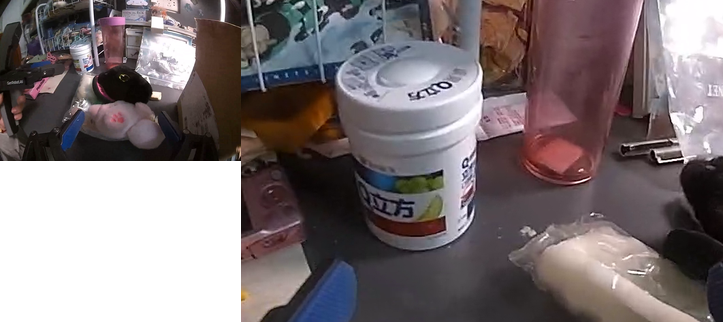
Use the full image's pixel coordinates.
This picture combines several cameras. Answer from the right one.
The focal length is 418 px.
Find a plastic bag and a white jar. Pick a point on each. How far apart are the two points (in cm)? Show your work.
Plastic bag: at (623, 298), depth ~ 17.1 cm
White jar: at (412, 147), depth ~ 17.8 cm
Offset in the image plane ~ 11.4 cm
Depth offset = 17.8 - 17.1 = 0.7 cm
Distance = sqrt(offset in the image plane**2 + depth offset**2) = sqrt(11.4**2 + 0.7**2) = 11.4 cm
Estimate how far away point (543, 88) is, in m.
0.245
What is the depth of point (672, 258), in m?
0.198
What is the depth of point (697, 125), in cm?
30.2
